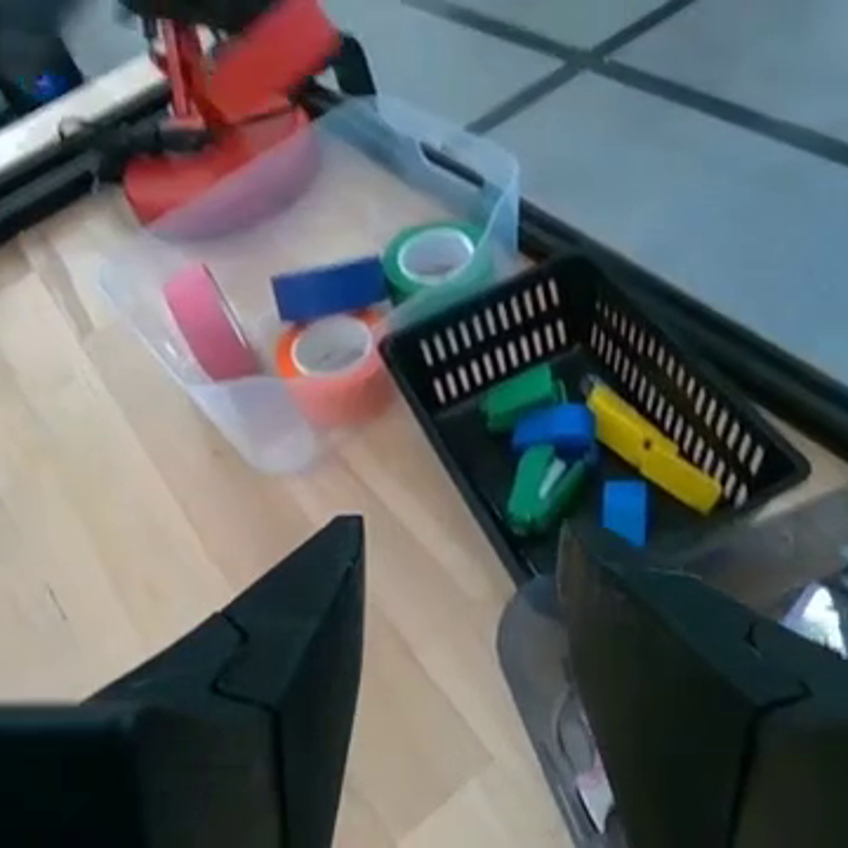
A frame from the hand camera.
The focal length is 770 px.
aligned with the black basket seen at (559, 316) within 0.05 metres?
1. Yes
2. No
2
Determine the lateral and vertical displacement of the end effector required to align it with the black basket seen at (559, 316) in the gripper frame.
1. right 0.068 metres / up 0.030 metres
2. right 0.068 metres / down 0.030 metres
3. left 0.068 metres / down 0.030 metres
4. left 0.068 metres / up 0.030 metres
2
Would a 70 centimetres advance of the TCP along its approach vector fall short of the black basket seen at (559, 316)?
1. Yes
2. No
2
